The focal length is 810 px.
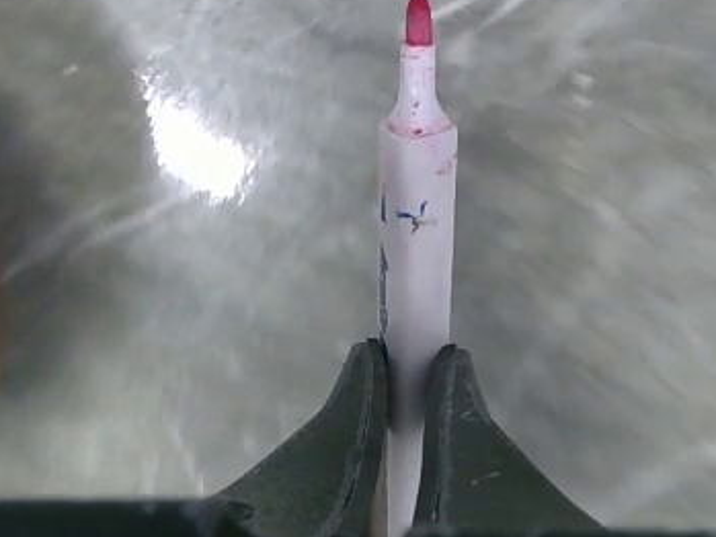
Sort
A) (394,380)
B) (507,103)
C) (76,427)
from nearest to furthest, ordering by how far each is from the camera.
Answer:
(394,380), (507,103), (76,427)

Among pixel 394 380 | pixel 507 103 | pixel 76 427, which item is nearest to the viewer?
pixel 394 380

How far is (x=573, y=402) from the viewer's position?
195mm

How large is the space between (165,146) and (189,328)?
42 millimetres

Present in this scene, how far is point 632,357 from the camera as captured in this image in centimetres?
19.0

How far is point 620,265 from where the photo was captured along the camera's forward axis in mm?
182

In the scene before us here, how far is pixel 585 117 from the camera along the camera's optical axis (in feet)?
0.559

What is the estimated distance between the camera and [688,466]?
0.662 ft

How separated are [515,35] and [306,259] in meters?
0.066

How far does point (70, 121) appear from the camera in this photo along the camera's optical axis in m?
0.171

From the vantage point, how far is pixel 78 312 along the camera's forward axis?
185 mm

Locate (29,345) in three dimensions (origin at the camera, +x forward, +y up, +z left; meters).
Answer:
(0.188, -0.017, 0.073)

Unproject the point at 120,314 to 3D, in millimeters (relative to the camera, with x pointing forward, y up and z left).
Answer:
(185, -10, 52)

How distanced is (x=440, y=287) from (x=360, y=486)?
0.056 metres

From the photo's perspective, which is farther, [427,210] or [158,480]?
[158,480]

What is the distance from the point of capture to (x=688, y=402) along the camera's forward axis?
195 mm

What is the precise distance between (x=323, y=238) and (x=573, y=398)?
74 millimetres

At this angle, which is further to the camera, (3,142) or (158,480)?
(158,480)

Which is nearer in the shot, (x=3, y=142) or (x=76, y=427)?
(x=3, y=142)

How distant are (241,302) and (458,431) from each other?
9.4cm

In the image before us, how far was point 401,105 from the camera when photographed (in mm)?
123

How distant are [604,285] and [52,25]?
0.129 metres

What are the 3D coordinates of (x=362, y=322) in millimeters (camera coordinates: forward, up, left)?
(187, -13, -1)
